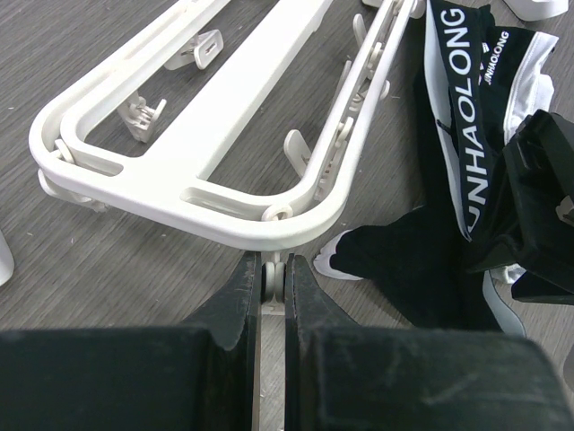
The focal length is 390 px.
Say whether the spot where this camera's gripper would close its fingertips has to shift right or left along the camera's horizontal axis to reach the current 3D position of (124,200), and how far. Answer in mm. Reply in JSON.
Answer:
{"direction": "left", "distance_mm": 48}

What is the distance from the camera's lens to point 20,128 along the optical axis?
9.61 inches

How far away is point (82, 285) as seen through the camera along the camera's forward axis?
0.735 feet

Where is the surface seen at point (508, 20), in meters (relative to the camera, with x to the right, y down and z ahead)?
(0.212, -0.187, 0.375)

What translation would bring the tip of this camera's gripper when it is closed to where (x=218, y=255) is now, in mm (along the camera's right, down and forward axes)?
(-37, 7, 98)

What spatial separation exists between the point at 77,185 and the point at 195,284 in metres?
0.118

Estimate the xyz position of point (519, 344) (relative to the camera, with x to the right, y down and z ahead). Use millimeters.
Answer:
(20, 11, 34)

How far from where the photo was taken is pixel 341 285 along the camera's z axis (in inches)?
10.17

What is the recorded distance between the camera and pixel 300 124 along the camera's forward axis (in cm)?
29.1

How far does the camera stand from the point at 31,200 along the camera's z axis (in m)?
0.232

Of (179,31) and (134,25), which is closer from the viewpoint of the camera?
(179,31)

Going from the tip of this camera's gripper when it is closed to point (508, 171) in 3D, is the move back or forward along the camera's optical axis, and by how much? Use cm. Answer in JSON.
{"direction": "forward", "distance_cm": 3.5}

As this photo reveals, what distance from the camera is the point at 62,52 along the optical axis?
267 millimetres

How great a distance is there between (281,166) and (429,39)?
14.4 cm

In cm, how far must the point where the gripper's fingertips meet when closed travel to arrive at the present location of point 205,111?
7.1

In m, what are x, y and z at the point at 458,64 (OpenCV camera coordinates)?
(0.124, -0.109, 0.282)

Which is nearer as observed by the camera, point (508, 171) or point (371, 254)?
point (508, 171)

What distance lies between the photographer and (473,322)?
0.259 meters

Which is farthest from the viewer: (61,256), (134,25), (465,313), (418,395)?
(134,25)

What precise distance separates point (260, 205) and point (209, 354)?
97 mm

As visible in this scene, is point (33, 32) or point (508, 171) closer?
point (508, 171)

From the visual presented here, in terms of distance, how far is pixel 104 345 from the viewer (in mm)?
33

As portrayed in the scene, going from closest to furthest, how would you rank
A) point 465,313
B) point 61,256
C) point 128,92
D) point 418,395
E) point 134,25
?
point 418,395 → point 128,92 → point 61,256 → point 465,313 → point 134,25

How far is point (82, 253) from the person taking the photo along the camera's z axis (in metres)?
0.230

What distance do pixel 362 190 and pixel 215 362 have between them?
25.3 cm

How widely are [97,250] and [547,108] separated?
0.374 m

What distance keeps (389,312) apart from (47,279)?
21.4 centimetres
